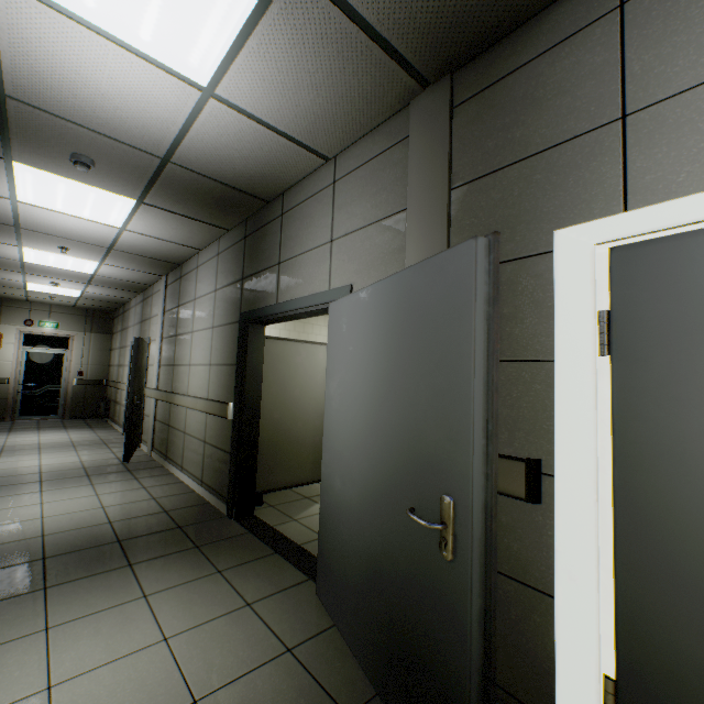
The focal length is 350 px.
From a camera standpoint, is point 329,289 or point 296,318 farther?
point 296,318

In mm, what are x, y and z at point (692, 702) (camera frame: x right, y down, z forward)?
(1093, 1125, 1130)

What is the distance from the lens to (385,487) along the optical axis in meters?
1.72

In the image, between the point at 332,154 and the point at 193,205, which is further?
the point at 193,205

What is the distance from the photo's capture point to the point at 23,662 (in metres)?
1.79

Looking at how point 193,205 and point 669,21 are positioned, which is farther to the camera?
point 193,205

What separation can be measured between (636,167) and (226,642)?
9.95 feet

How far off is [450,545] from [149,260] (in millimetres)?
6117

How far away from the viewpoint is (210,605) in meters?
2.29

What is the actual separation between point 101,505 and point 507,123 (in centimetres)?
503

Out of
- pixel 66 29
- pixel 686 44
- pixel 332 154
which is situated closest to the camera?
pixel 686 44

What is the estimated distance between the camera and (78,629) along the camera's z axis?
2.03m

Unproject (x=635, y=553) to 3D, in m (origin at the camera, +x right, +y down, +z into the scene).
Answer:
(1.02, 0.73, 1.26)

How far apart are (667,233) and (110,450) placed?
318 inches

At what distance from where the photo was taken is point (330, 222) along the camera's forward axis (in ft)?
9.31

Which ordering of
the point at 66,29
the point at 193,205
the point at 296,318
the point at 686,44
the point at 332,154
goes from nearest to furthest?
the point at 686,44, the point at 66,29, the point at 332,154, the point at 296,318, the point at 193,205

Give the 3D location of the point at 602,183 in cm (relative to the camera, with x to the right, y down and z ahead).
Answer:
(103, -69, 145)

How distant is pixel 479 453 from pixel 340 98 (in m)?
2.28

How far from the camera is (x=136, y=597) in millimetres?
2342

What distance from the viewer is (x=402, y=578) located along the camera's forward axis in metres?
1.55

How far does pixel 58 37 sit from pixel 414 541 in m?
3.16

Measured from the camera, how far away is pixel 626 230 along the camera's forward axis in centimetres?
135

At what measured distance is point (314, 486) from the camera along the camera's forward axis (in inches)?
192
